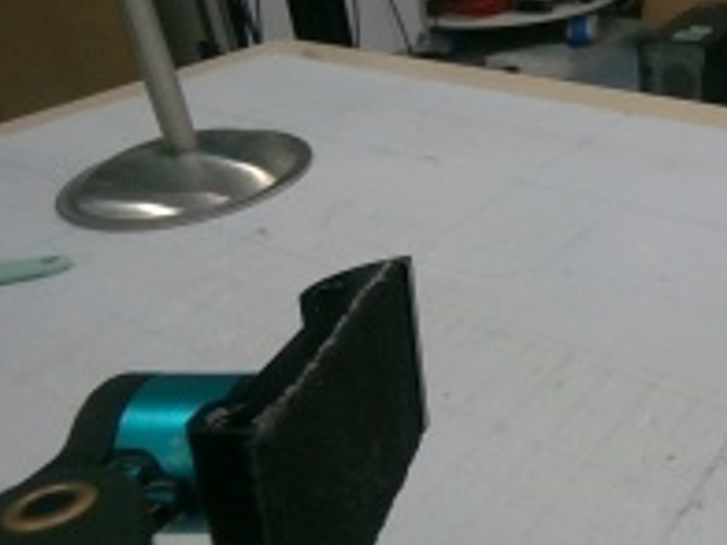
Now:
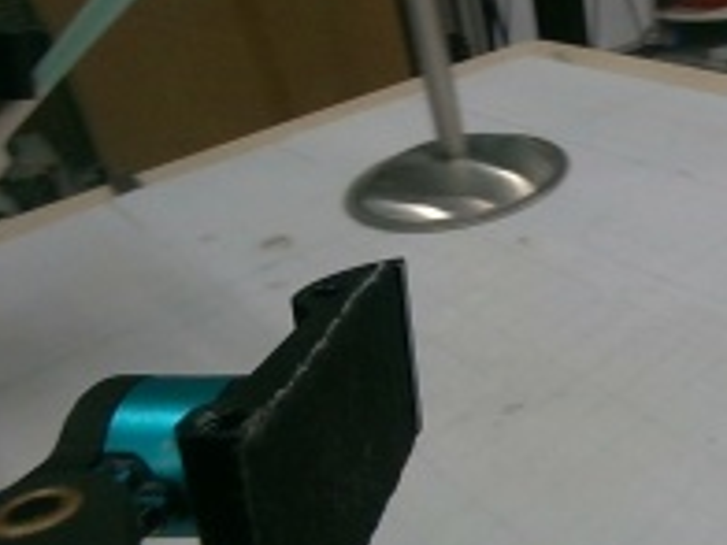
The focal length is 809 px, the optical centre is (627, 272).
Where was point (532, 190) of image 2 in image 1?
[272, 182]
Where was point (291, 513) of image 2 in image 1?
on the gripper
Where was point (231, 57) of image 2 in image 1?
out of view
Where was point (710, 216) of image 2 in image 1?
[454, 196]
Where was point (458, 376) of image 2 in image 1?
[185, 365]
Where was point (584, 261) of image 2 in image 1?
[325, 245]
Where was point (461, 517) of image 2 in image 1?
hidden
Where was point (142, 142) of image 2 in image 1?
out of view
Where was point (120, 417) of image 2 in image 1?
on the gripper
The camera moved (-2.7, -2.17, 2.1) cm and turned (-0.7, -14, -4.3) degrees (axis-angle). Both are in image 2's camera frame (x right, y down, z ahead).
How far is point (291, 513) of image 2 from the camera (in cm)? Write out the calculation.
Same point in image 1: it moves with the camera, so can't triangulate
Depth: about 7.0 cm
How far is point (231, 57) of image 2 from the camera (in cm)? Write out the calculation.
Same point in image 1: out of view, so can't triangulate
Depth: about 171.8 cm
